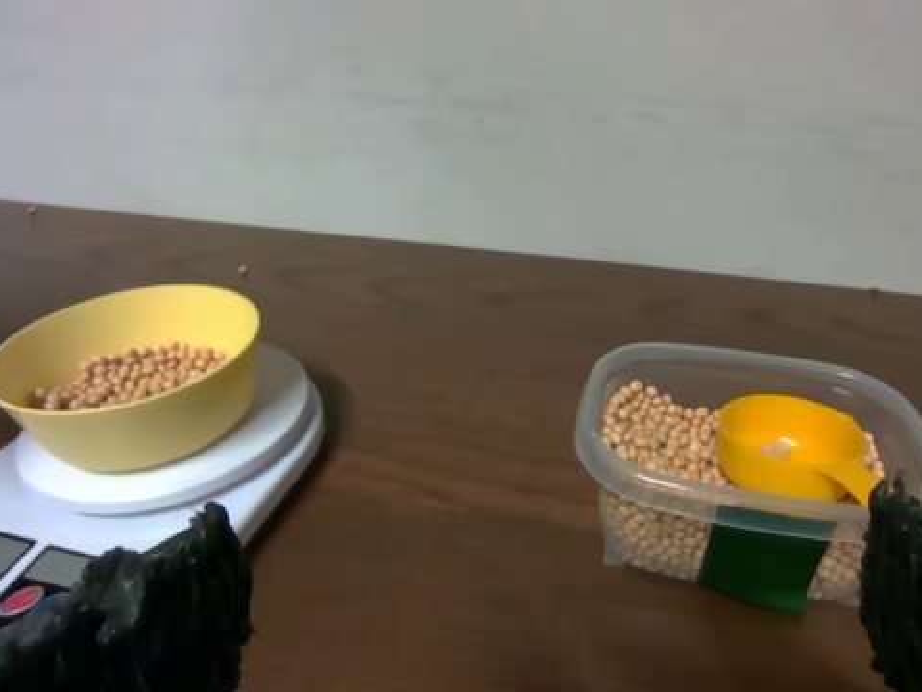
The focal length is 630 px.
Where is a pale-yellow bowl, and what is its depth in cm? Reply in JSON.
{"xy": [133, 435], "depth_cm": 27.0}
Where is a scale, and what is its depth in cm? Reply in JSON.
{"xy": [31, 516], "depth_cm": 29.2}
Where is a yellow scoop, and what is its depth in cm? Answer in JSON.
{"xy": [790, 443], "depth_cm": 29.6}
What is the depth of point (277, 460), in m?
0.328
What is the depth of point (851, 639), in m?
0.273
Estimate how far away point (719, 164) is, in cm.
55.8
